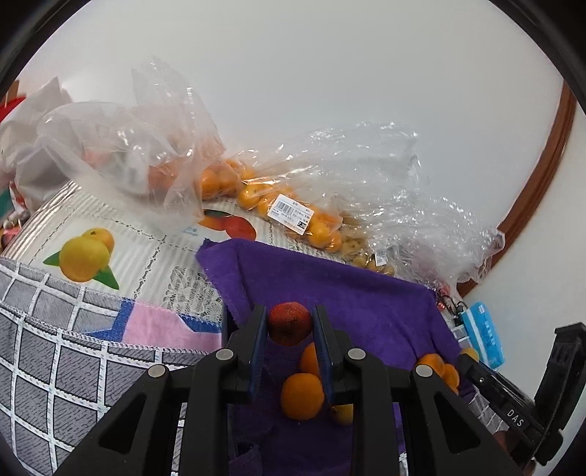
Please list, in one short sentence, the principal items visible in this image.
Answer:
The image shows a purple open container, round orange items, clear plastic bags, a patterned tablecloth, a dark red round object and black gripper fingers.
depth of the red fruit near (289, 328)
Answer:
11.0 centimetres
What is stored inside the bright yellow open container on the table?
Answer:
The container is purple; it holds round orange items.
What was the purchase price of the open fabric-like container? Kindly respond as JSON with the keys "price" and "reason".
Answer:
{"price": null, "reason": "The purchase price cannot be determined from the photograph."}
How far back from the lens is point (310, 349)?
Answer:
16.7 centimetres
